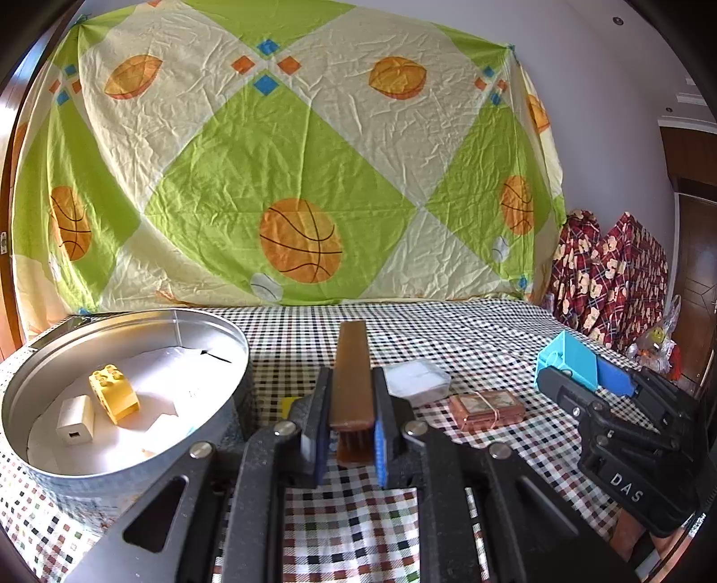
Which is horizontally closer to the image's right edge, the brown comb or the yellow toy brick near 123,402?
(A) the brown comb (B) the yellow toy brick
(A)
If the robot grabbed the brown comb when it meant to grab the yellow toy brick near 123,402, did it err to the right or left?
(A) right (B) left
(A)
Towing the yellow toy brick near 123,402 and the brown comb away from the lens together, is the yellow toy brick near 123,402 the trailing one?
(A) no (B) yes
(A)
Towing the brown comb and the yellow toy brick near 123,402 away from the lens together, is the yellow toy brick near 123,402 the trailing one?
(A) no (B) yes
(A)
